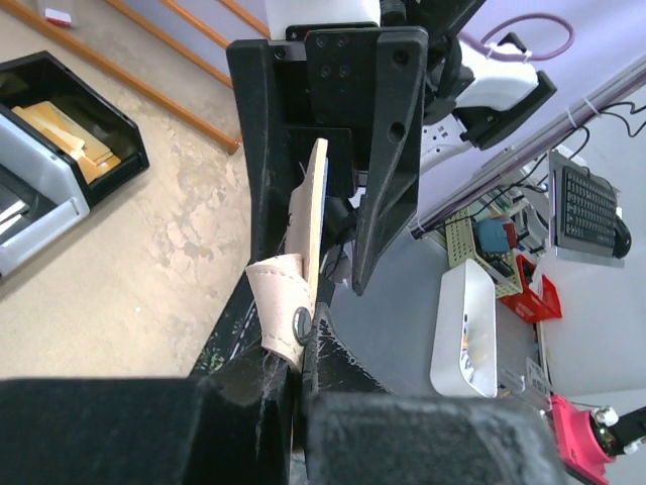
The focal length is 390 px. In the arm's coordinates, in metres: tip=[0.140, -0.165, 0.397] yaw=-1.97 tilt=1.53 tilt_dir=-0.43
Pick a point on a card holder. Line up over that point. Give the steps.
Card holder: pixel (316, 217)
Spot straight below the gripper: (93, 469)
Gap right in the picture ≈ -0.014 m (measured in the arm's xy plane; from this camera angle, the point appears right of the landing spot)
Gap up in the picture ≈ 0.020 m
Picture right, in the arm's axes = (cos(yaw), sin(yaw)) = (cos(-1.97), sin(-1.97)) = (-0.389, -0.921)
Picture up, in the arm's axes = (-sin(yaw), cos(yaw)) = (0.921, -0.389)
Move = gap right × picture right + gap up × picture up = -0.014 × (-0.389, -0.921) + 0.020 × (0.921, -0.389) = (0.024, 0.005) m
Target = tip + move = (0.140, -0.165) + (0.024, 0.005) = (0.164, -0.160) m
Length of the move = √(0.024² + 0.005²) = 0.025 m
Lined up before the move (within 0.02 m)? 0.025 ≥ 0.02, so no
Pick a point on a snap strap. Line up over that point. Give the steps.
Snap strap: pixel (284, 301)
Spot straight below the gripper: (93, 469)
Gap right in the picture ≈ -0.023 m (measured in the arm's xy plane; from this camera angle, the point appears right of the landing spot)
Gap up in the picture ≈ -0.016 m (measured in the arm's xy plane; from this camera angle, the point appears above the landing spot)
Picture right, in the arm's axes = (cos(yaw), sin(yaw)) = (cos(-1.97), sin(-1.97)) = (-0.389, -0.921)
Picture up, in the arm's axes = (-sin(yaw), cos(yaw)) = (0.921, -0.389)
Move = gap right × picture right + gap up × picture up = -0.023 × (-0.389, -0.921) + (-0.016) × (0.921, -0.389) = (-0.006, 0.027) m
Target = tip + move = (0.140, -0.165) + (-0.006, 0.027) = (0.134, -0.138) m
Length of the move = √((-0.006)² + 0.027²) = 0.028 m
Lined up before the move (within 0.02 m)? 0.028 ≥ 0.02, so no
